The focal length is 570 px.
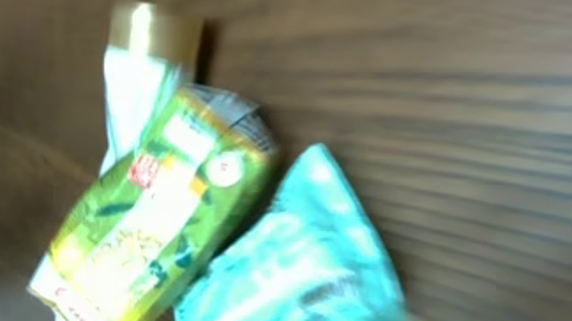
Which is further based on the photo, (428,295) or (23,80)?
(23,80)

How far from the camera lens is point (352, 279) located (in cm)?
23.0

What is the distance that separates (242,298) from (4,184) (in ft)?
0.837

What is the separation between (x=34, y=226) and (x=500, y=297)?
0.311 meters

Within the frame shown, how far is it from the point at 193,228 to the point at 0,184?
0.783ft

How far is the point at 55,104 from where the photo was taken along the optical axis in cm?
38.7

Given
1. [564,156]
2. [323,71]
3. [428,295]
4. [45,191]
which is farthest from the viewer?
[45,191]

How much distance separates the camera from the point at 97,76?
0.363m

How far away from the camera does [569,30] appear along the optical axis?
21.7 centimetres

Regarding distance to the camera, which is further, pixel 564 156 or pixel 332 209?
pixel 332 209

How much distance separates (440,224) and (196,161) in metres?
0.108

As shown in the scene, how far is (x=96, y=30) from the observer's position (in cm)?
36.6

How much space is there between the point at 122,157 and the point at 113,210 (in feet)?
0.086

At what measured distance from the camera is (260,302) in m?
0.250

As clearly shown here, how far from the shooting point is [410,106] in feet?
0.816

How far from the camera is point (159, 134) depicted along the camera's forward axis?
0.848 ft

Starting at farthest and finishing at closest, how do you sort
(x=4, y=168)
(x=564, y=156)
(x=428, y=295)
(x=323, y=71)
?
(x=4, y=168), (x=323, y=71), (x=428, y=295), (x=564, y=156)

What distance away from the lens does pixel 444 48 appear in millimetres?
242

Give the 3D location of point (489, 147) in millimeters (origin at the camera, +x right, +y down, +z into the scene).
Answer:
(81, -5, 230)

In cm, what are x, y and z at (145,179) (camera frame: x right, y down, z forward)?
(-6.5, 0.8, 26.1)

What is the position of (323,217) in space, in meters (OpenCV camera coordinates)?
(0.016, 0.024, 0.240)

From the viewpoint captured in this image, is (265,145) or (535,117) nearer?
(535,117)
